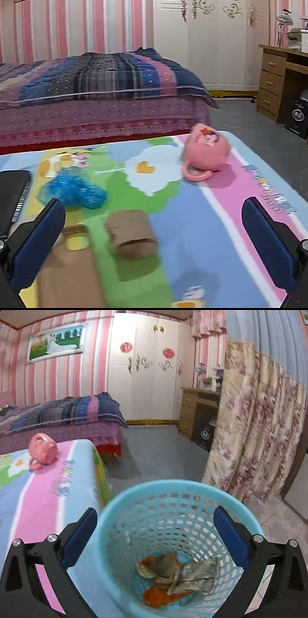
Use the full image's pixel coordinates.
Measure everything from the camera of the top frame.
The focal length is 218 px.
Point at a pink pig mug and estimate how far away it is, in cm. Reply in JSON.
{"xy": [205, 152], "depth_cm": 35.5}
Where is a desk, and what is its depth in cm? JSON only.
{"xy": [289, 74], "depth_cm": 166.9}
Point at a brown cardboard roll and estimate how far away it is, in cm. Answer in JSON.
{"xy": [131, 233], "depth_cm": 22.4}
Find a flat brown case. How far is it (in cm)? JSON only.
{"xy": [71, 289], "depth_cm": 18.4}
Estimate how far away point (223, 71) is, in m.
2.51
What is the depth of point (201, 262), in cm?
22.2
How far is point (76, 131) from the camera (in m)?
1.08
